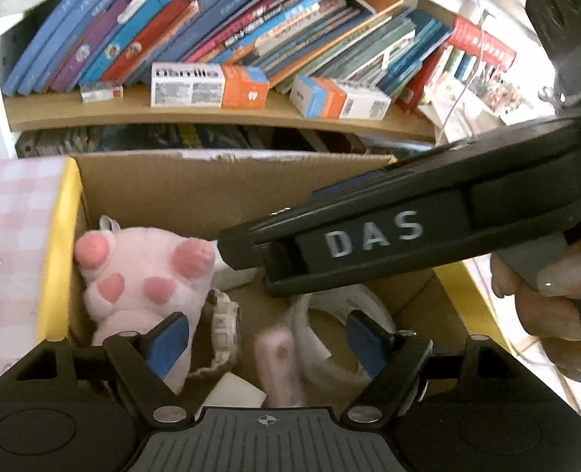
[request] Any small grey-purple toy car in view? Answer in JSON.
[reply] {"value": false}
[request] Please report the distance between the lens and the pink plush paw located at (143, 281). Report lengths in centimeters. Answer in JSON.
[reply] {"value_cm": 15.6}
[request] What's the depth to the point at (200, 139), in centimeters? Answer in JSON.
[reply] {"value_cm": 49.2}
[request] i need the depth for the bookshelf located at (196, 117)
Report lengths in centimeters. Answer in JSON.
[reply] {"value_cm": 37.0}
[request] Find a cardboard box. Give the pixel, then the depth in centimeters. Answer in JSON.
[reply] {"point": [196, 192], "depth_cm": 21.6}
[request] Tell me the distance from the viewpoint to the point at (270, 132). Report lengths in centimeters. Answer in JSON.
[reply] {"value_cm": 58.4}
